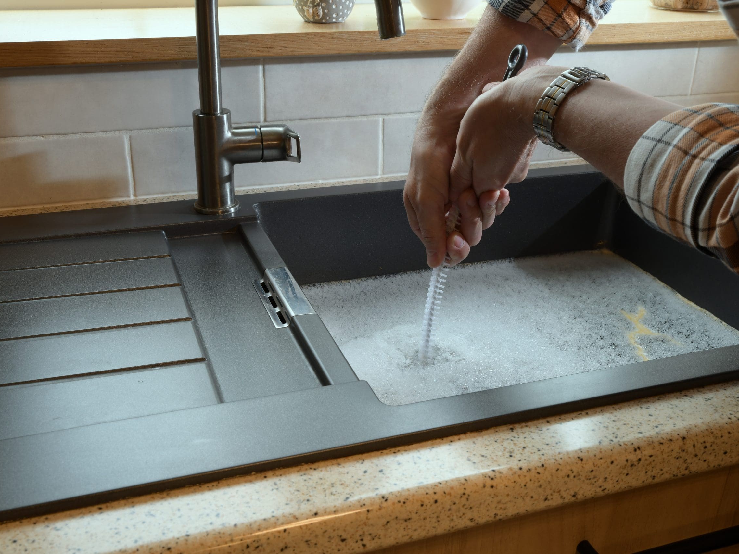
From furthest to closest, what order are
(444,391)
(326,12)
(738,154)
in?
(326,12) > (444,391) > (738,154)

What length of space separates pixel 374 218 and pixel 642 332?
42cm

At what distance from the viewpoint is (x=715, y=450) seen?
21.9 inches

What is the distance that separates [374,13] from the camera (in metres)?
1.17

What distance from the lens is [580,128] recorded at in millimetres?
566

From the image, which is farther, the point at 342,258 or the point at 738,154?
the point at 342,258

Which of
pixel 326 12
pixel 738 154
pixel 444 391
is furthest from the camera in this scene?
pixel 326 12

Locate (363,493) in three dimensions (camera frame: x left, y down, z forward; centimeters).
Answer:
(0, 15, 48)

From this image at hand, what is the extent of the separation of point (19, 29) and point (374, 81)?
494 mm

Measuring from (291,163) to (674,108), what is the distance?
2.19 feet

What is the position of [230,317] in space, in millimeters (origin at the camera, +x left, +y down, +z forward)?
(147, 42, 747)

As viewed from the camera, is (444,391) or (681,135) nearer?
(681,135)

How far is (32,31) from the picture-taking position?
3.11 ft

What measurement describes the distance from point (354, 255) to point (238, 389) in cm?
48

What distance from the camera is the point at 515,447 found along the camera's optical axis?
53 centimetres

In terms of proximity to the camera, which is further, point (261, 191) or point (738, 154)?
point (261, 191)

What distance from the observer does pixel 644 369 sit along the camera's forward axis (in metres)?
0.62

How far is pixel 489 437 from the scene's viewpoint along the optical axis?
0.54 metres

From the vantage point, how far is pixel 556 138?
604 mm

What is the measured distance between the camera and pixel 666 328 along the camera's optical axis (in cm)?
100

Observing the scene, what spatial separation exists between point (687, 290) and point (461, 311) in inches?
13.9

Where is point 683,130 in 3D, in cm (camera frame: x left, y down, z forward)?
(-21, -10, 48)

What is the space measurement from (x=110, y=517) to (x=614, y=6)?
1.27 metres
